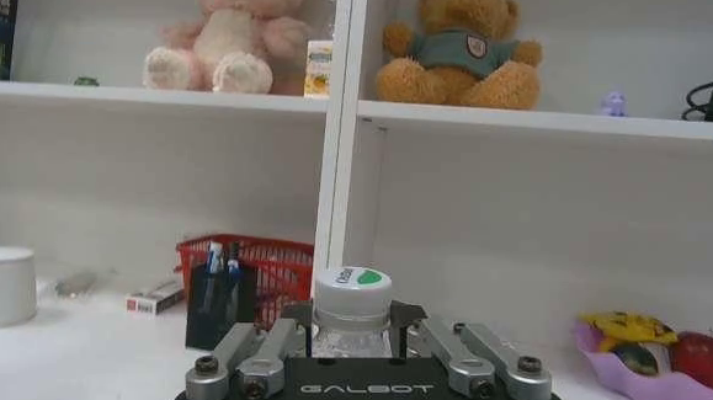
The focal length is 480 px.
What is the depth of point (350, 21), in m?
0.593
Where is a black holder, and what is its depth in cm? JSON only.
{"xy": [212, 305], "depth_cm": 63.4}
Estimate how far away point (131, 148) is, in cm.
95.9
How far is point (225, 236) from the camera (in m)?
0.885
